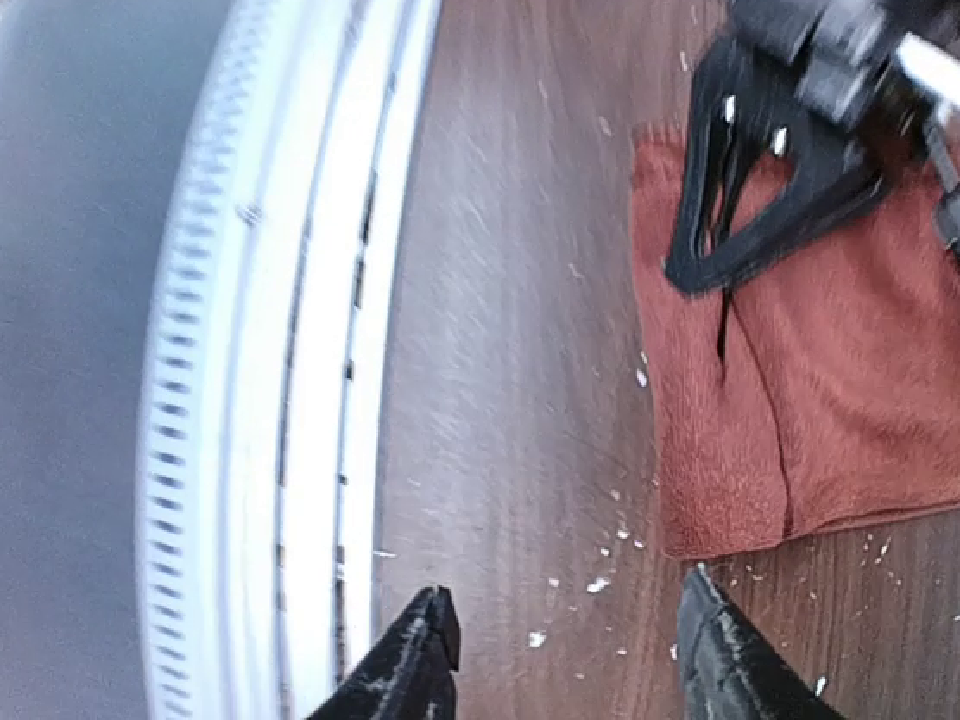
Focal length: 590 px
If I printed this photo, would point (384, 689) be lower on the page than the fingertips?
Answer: Yes.
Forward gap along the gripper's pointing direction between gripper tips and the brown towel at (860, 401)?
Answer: Approx. 0.105 meters.
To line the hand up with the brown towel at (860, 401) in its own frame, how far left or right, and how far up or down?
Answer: 0.111 meters right / 0.027 meters down.
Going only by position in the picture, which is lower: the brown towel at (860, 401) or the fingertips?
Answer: The fingertips.
